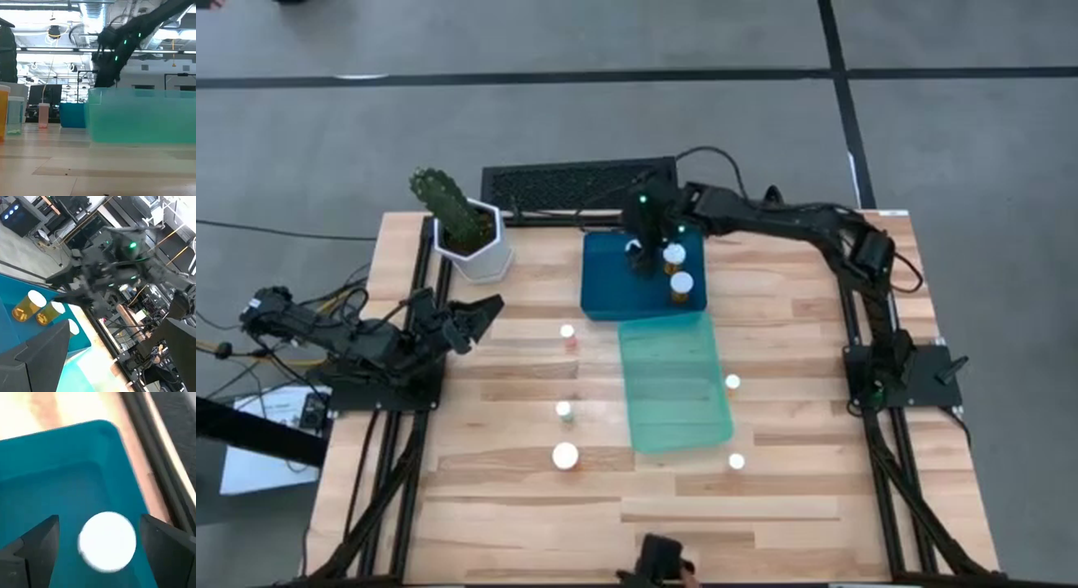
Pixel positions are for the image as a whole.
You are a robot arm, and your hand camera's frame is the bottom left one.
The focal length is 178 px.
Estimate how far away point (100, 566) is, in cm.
13.6
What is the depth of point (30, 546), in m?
0.069
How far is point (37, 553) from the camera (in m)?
0.073
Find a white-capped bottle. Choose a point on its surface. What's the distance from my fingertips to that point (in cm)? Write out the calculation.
Where the fingertips would meet: pixel (94, 521), depth ≈ 10.9 cm
White-capped bottle: pixel (107, 541), depth ≈ 14.1 cm
Ahead = object depth - fingertip depth = 14.1 - 10.9 = 3.2 cm
Right of the fingertips ≈ 1.4 cm
Down from the fingertips ≈ 2.2 cm
Distance = sqrt(ahead^2 + right^2 + down^2) = sqrt(3.2^2 + 1.4^2 + 2.2^2) = 4.1 cm
